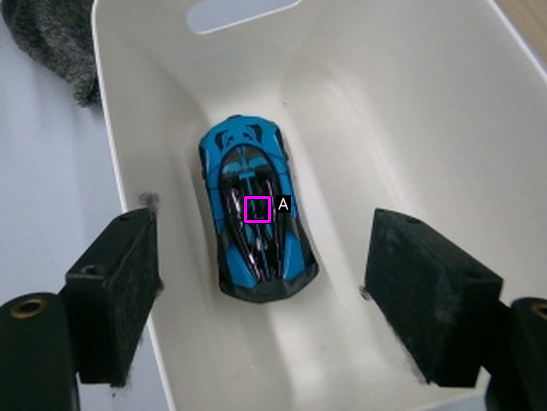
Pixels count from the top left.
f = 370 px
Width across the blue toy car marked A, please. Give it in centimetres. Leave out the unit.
6.3
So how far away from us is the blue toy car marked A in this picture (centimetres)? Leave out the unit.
26.6
